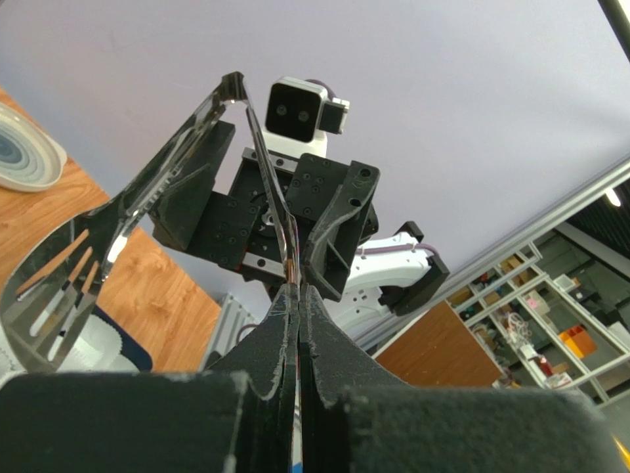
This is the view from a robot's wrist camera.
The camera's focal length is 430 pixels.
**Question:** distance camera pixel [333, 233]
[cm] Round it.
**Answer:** 28 cm.

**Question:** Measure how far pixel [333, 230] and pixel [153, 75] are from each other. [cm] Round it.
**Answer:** 70 cm.

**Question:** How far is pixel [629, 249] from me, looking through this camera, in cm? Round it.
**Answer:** 480 cm.

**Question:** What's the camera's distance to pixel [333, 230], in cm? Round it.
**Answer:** 27 cm.

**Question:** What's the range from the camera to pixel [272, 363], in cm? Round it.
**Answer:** 8 cm.

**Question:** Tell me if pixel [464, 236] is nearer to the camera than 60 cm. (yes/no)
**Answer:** No.

